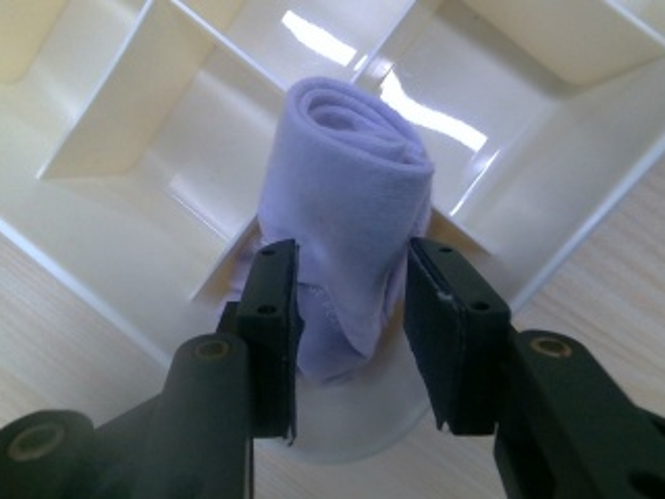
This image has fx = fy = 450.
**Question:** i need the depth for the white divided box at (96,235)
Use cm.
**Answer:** 12.2 centimeters

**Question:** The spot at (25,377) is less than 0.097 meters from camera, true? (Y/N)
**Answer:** N

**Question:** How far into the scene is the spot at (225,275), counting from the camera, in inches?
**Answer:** 5.1 inches

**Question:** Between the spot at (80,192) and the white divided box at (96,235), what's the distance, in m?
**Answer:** 0.024 meters

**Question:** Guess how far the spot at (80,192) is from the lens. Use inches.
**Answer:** 5.4 inches

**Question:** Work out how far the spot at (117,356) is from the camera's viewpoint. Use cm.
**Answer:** 18.7 centimeters

